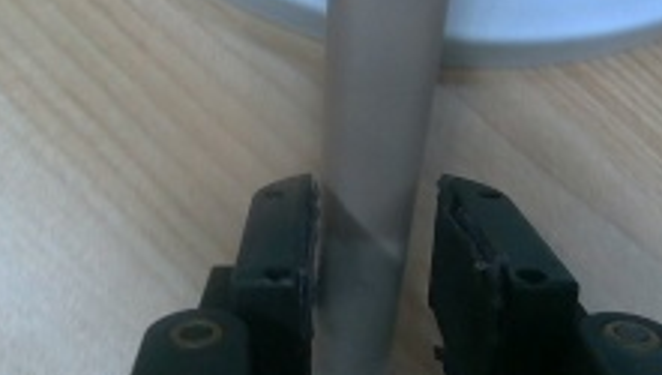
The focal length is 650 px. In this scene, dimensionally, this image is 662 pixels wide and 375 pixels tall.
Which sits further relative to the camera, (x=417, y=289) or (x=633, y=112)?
(x=633, y=112)

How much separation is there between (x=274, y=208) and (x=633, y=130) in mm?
83

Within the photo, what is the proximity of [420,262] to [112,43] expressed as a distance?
0.07m

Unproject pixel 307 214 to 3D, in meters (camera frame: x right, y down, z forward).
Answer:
(-0.003, 0.004, 0.091)

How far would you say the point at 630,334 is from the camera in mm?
70

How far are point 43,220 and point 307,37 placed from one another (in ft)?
0.21

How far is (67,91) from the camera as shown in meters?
0.13

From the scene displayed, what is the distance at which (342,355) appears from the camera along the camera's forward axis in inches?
3.82

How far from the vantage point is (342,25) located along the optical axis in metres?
0.10

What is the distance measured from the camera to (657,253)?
13.1 centimetres

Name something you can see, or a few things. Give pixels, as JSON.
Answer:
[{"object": "smooth grey rod", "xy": [375, 70]}]

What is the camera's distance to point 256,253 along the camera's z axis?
0.08m

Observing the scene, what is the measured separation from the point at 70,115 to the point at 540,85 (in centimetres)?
9.4

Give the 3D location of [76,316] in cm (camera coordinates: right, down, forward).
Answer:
(-4.8, 2.4, 12.0)

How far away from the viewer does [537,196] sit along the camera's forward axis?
131 millimetres

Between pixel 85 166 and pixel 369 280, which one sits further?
pixel 85 166

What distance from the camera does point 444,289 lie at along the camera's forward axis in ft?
0.30

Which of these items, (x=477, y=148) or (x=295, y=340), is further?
(x=477, y=148)
